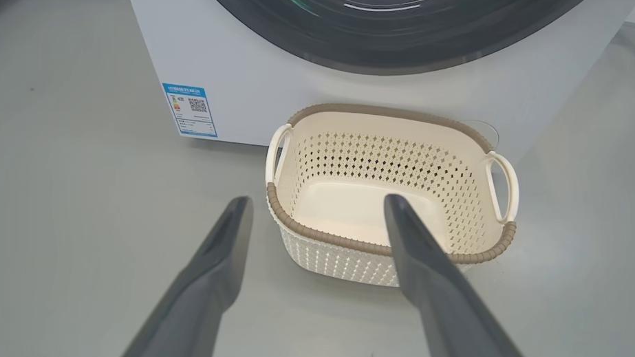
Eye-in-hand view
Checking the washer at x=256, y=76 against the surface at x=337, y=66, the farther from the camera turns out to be the washer at x=256, y=76.
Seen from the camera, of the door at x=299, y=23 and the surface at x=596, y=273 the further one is the surface at x=596, y=273.
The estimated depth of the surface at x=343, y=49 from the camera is 15 inches.
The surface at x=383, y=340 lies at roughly 17 inches from the camera.
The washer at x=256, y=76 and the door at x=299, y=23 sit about 5 inches from each other.
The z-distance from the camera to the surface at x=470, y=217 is 19 inches.
